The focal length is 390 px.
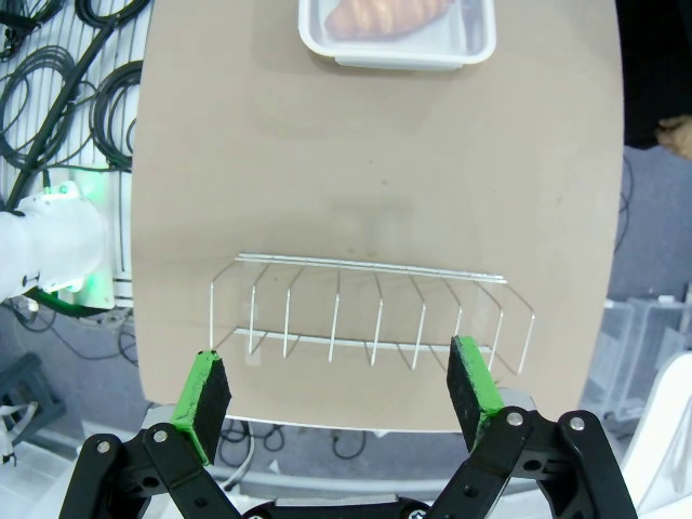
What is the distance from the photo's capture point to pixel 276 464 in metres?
1.54

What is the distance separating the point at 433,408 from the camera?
0.46 metres

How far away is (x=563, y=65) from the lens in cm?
37.6

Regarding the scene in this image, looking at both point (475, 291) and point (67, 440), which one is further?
point (67, 440)

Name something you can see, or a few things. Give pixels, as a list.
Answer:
- wire rack [368,314]

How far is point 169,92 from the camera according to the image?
0.39 m

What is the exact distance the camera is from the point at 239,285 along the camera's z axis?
0.43 metres

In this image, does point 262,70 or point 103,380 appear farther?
point 103,380

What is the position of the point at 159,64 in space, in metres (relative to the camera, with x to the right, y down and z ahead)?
(-0.226, -0.240, 0.384)

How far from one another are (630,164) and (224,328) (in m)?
1.55

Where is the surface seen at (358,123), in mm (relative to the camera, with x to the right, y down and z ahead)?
(8, -152, 399)

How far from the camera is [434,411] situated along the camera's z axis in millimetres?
456

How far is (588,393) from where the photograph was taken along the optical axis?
133.7 cm

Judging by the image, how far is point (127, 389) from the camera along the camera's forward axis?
1.51m

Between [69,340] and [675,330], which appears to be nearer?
[675,330]

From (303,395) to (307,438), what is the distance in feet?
3.95

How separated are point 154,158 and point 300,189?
180mm

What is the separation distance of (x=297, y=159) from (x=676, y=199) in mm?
1690
